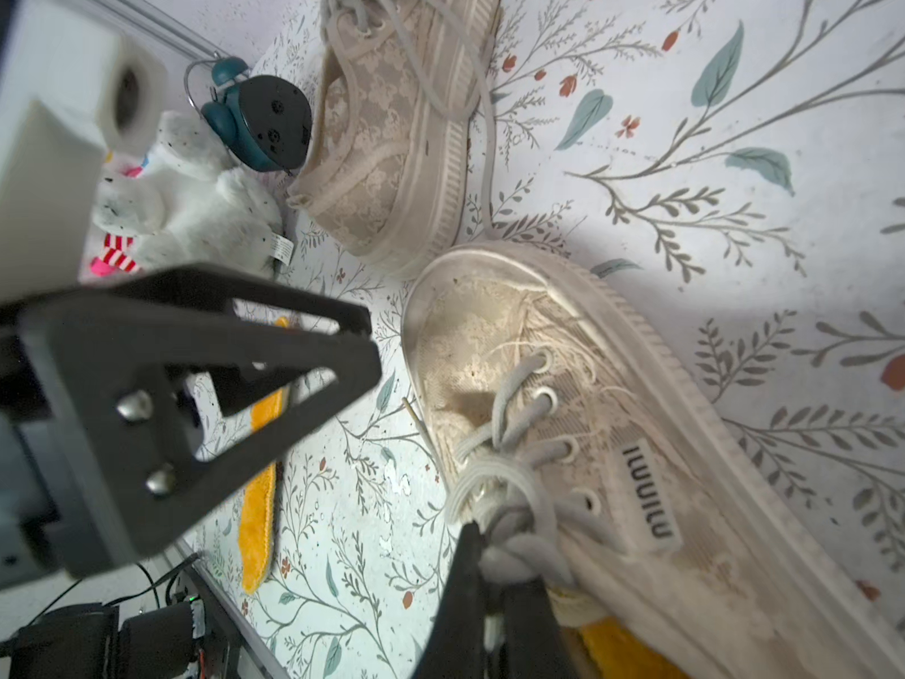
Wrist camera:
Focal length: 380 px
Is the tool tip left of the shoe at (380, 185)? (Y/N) N
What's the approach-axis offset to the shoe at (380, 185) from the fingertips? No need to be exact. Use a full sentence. The approach-axis offset between the TCP and the shoe at (380, 185) is 16 centimetres.
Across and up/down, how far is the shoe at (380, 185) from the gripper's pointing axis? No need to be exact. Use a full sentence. It's 7 centimetres left and 6 centimetres up in the gripper's frame.
